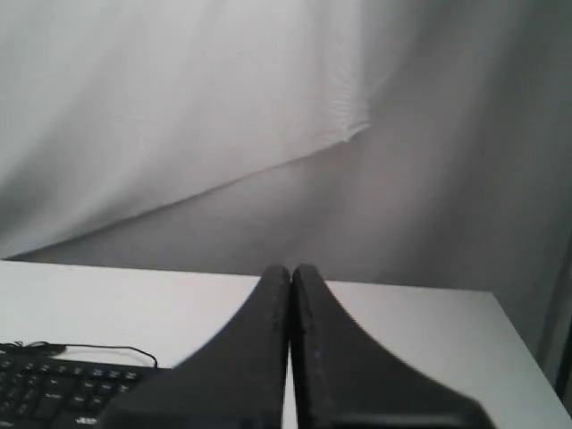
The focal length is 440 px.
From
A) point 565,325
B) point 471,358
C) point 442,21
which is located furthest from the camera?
point 565,325

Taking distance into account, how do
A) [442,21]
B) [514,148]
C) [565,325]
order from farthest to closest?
[565,325]
[514,148]
[442,21]

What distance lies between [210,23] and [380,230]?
545 mm

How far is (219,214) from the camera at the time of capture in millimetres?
982

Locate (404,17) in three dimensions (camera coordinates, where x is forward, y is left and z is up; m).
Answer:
(0.798, -0.215, 0.323)

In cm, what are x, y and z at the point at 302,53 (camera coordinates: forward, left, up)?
(84.5, -3.3, 27.5)

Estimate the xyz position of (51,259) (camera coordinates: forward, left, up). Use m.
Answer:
(1.026, 0.539, -0.144)

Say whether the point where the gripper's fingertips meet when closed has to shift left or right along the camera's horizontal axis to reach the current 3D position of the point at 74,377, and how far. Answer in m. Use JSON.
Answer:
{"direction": "left", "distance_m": 0.235}

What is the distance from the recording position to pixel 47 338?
0.585 metres

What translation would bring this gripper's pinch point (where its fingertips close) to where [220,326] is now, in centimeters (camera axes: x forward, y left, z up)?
(50.8, 9.4, -15.1)

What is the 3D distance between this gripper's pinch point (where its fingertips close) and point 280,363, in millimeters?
50

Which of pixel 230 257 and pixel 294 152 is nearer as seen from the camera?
pixel 294 152

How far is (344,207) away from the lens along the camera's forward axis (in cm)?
94.8

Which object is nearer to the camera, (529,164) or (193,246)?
(529,164)

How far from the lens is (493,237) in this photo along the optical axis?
0.948m

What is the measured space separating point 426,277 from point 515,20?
54.1cm

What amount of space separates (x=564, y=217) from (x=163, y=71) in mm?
871

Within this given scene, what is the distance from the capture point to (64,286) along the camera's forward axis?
2.307ft

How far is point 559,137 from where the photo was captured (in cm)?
86.4

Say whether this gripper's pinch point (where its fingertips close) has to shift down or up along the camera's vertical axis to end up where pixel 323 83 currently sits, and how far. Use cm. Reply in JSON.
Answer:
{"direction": "up", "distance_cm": 25.4}

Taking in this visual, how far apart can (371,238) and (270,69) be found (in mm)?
417

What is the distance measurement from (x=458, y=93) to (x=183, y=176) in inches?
22.87

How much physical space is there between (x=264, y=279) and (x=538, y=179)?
947 millimetres

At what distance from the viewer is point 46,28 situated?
84.1 centimetres

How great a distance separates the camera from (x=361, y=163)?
2.972 feet

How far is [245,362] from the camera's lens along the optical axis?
68 mm

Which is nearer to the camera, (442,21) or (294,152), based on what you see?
(442,21)
